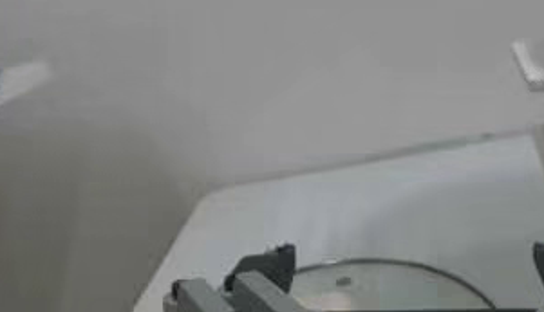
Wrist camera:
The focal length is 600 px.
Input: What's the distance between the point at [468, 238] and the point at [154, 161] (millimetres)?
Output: The distance is about 418 millimetres.
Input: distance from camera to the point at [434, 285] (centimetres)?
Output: Roughly 45.7 centimetres.
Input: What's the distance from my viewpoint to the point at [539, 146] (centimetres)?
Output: It's roughly 34.8 centimetres from the lens.
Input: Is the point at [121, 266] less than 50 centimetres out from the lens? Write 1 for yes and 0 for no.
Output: 0
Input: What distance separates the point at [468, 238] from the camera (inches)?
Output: Roughly 20.2 inches from the viewpoint.
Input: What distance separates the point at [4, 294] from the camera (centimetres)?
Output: The point at [4, 294] sits about 90.2 centimetres away.
